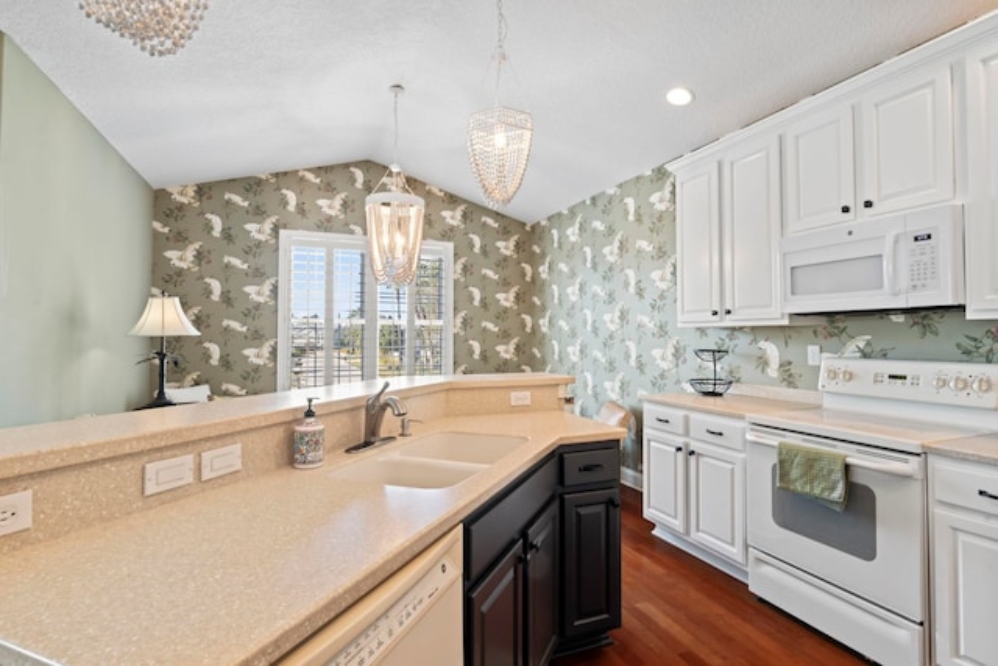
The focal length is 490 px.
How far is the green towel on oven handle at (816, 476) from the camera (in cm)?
204.5
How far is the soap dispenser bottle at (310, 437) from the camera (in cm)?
146.0
